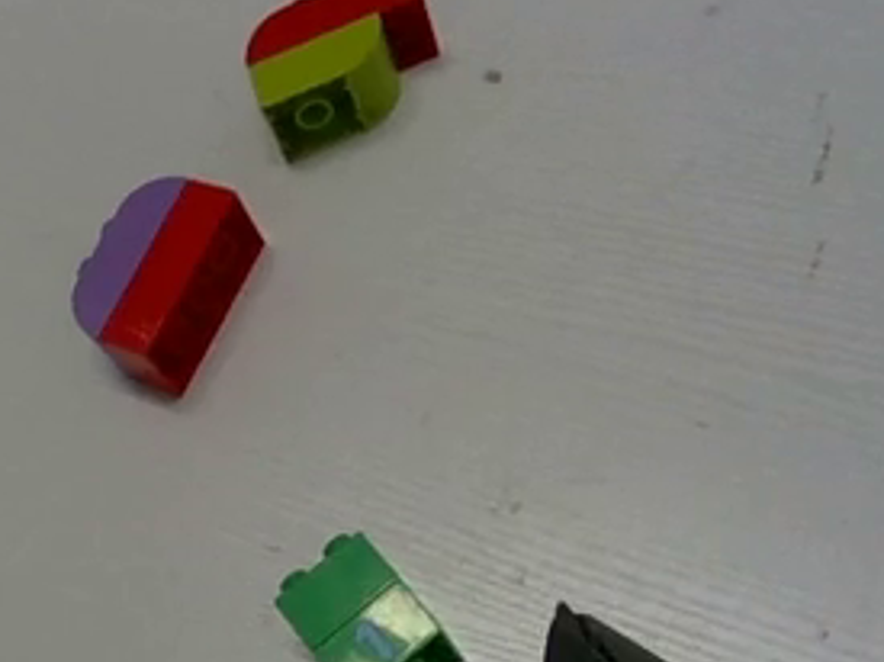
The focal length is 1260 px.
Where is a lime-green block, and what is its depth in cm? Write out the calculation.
Position in the image: (332, 88)
Edge pixels: (268, 115), (392, 62)
Size in the image = √((392 − 268)² + (115 − 62)²) = 135 px
Real size ≈ 4.5 cm
Depth = focal length × real size ÷ size in the image = 1260 × 4.5 ÷ 135 = 42.0 cm
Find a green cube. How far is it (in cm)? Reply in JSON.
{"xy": [355, 612], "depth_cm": 34.5}
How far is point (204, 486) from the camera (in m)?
0.410
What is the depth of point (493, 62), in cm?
43.3
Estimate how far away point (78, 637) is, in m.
0.405
